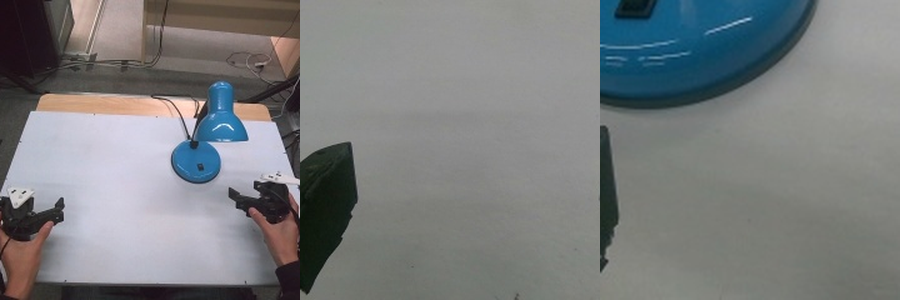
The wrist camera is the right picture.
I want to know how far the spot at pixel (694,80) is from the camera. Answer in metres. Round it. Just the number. 0.18
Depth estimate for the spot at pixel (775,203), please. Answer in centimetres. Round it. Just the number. 16
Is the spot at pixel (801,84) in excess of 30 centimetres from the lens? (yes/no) no
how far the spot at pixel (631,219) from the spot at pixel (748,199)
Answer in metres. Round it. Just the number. 0.04
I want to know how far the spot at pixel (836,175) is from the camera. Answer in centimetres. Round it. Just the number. 16
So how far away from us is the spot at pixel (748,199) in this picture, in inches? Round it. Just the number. 6
